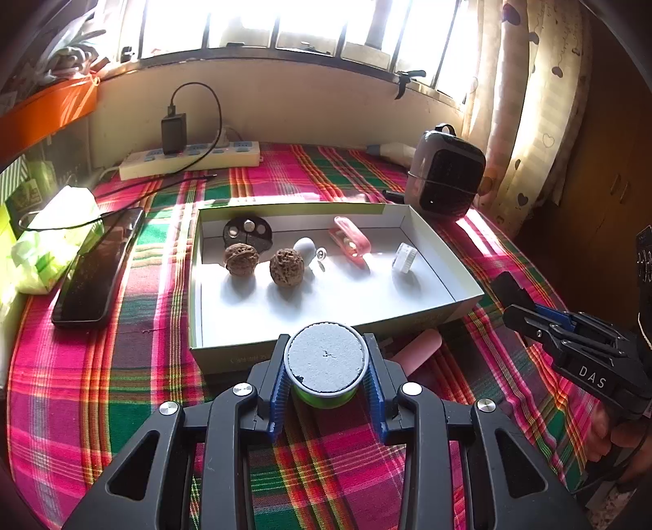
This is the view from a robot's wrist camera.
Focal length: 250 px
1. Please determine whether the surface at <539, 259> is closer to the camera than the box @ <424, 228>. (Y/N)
N.
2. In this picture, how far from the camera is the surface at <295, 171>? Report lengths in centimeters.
Approx. 39.0 cm.
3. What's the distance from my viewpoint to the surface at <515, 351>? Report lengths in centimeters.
Approx. 20.6 cm.
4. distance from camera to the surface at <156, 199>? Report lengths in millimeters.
Approx. 272 mm.
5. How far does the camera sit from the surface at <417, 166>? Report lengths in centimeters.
Approx. 31.1 cm.
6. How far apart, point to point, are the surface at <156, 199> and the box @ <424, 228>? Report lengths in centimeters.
Approx. 34.6 cm.
